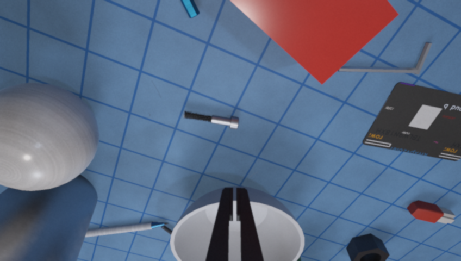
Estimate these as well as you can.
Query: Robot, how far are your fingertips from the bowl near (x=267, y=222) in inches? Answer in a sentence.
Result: The distance separating the bowl near (x=267, y=222) from the fingertips is 5.8 inches.
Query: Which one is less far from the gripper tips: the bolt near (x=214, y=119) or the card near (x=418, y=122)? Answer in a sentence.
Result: Checking the bolt near (x=214, y=119) against the card near (x=418, y=122), the one nearer my gripper is the bolt.
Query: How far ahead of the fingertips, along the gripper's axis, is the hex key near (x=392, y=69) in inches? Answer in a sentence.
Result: Ignoring sideways offset, the hex key near (x=392, y=69) is ahead of the fingertips along the gripper's pointing direction by 3.3 inches.
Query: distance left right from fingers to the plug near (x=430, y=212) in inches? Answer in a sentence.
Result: In the left-right direction, the plug near (x=430, y=212) is displaced from the claw by 6.9 inches to the right.
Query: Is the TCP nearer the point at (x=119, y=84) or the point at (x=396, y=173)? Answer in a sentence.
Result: Comparing the point at (x=119, y=84) with the point at (x=396, y=173), the fingertips are nearer to the point at (x=119, y=84).
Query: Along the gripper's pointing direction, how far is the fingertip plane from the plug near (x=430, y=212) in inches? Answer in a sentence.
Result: The fingertips would draw even with the plug near (x=430, y=212) after a forward move of 2.9 inches.
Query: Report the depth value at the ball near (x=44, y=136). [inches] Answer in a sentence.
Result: Looking through the camera, the ball near (x=44, y=136) is about 5.6 inches away.
